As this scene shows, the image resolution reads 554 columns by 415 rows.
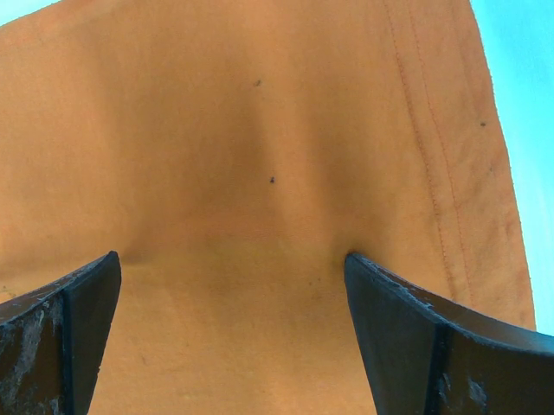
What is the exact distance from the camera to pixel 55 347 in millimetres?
90

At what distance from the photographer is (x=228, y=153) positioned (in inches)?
5.81

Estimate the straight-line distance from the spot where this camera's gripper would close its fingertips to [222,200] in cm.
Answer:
2.5

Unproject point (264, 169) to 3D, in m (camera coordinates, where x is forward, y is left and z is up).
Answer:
(0.148, 0.005, 0.015)

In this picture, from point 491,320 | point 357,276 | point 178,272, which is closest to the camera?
point 491,320

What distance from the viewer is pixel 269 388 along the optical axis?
6.45 inches

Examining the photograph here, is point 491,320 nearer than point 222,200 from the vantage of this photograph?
Yes

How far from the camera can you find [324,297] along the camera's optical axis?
15.6cm

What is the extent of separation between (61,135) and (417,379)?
0.150m

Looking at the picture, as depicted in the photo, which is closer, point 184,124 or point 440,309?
point 440,309

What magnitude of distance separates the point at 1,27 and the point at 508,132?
8.05 inches

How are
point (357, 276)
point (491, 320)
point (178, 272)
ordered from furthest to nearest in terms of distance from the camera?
1. point (178, 272)
2. point (357, 276)
3. point (491, 320)

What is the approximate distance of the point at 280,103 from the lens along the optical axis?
0.471 feet

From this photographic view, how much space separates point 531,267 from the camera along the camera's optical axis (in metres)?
0.151

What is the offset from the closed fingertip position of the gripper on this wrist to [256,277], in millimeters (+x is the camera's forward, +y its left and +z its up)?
(8, -9, -8)

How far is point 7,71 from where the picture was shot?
5.80 inches

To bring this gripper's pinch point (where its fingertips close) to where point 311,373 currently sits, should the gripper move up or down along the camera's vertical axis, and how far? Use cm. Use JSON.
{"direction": "down", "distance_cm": 5.0}

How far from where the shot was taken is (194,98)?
0.145 meters

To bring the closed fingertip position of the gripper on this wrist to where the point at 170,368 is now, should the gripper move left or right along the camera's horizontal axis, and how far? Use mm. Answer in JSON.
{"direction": "left", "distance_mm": 30}

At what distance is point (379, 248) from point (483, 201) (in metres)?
0.043

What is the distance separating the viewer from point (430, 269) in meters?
0.152

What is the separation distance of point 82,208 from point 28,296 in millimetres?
62

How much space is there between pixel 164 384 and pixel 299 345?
0.065 m

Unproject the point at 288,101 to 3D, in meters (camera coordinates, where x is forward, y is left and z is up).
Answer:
(0.144, -0.004, 0.040)

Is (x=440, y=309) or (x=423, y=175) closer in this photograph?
(x=440, y=309)

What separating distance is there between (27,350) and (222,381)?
4.09 inches

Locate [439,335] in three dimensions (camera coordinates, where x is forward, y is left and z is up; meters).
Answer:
(0.084, -0.035, -0.028)
